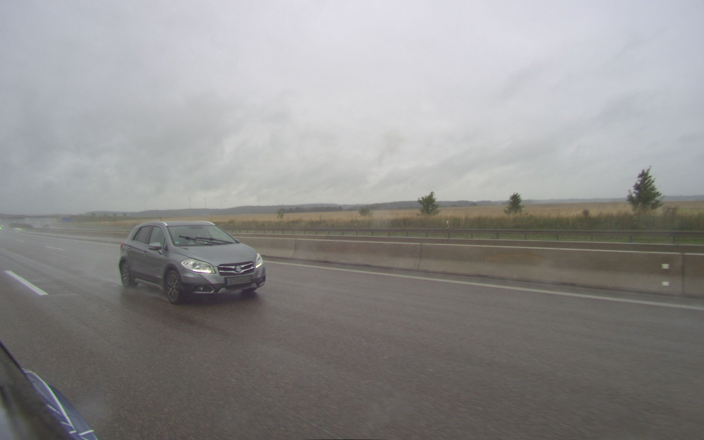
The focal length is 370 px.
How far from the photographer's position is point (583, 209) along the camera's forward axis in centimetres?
2663

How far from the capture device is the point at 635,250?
935 centimetres

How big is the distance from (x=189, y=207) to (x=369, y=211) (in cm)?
4117

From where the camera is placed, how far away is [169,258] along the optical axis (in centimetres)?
888

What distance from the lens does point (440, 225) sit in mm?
33821

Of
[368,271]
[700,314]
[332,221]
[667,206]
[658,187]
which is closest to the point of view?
[700,314]

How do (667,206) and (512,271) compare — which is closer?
(512,271)

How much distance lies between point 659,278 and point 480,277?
364cm

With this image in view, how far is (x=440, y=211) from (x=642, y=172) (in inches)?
725

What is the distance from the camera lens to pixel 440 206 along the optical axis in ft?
139

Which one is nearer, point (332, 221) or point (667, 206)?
point (667, 206)

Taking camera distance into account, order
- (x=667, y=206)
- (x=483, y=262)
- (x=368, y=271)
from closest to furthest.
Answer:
1. (x=483, y=262)
2. (x=368, y=271)
3. (x=667, y=206)

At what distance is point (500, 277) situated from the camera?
9.44 metres

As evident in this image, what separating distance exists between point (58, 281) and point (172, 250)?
367cm

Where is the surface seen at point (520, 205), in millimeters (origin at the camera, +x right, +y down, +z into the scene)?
(16741, -1193, 35132)

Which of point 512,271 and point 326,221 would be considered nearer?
point 512,271

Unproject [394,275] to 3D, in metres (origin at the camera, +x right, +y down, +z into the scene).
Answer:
(1.55, 1.77, 11.77)

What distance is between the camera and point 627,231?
72.5 ft

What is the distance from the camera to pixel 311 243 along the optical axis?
47.7ft

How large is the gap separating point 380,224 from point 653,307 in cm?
3280

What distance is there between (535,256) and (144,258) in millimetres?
9421

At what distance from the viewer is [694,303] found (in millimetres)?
6255

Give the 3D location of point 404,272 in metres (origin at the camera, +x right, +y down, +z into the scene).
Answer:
(1.77, 1.61, 11.27)
